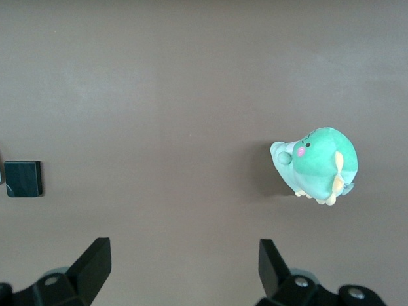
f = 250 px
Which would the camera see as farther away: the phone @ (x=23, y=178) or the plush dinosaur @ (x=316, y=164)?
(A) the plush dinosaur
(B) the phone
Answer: B
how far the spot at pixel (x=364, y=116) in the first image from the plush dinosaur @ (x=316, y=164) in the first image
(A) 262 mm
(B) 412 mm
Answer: A
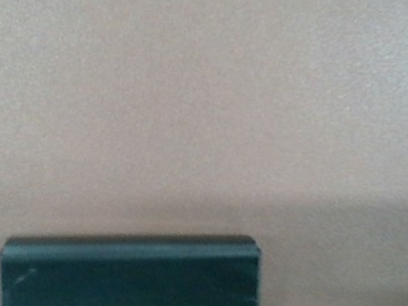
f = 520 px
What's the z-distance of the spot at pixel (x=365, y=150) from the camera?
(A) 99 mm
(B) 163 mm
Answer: B
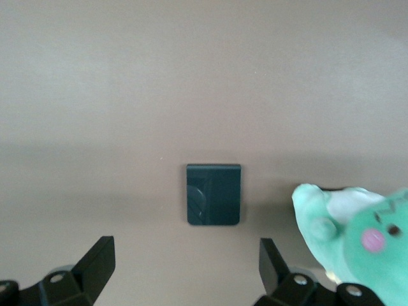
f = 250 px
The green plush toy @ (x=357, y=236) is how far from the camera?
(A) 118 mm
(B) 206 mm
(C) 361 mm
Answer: B
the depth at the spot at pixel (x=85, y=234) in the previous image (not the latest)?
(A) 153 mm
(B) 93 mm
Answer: A
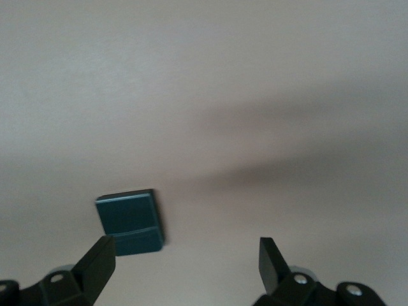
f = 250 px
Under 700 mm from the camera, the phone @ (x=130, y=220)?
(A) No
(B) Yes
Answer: B
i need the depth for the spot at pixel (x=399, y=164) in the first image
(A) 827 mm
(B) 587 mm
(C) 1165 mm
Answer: B
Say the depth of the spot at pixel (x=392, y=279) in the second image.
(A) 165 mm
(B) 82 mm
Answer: A
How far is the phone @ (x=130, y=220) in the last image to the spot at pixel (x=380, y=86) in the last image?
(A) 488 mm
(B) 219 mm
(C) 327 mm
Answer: C
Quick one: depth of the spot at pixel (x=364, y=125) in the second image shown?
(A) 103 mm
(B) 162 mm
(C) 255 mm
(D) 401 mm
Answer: B
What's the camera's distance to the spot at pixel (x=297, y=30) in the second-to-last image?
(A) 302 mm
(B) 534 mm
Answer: A
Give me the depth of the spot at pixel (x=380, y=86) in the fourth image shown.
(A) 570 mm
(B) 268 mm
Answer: B
